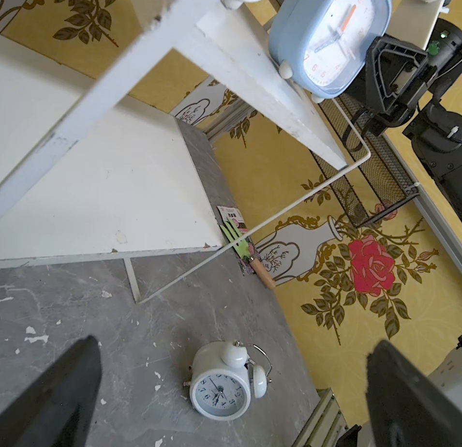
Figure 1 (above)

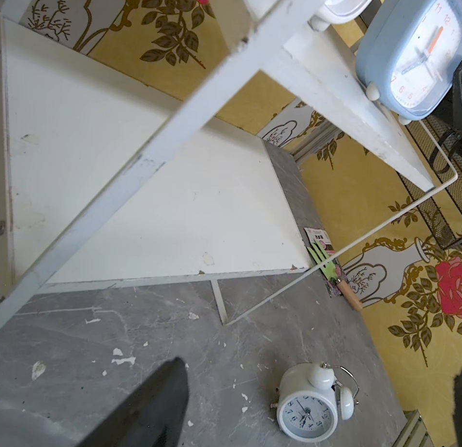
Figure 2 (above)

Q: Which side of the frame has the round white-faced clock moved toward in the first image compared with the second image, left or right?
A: Left
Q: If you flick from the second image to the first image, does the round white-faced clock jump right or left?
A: Left
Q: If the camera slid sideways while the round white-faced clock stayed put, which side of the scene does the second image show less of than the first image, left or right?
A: Right
